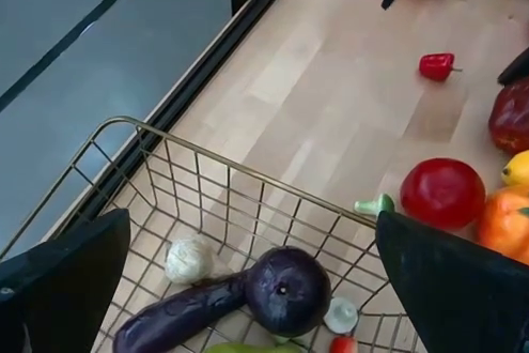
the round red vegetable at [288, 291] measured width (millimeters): 65
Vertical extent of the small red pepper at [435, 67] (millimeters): 27
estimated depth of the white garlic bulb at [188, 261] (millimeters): 310
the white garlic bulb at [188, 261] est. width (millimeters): 43
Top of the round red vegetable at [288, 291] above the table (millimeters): 76
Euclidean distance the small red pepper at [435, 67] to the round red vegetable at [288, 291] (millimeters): 336
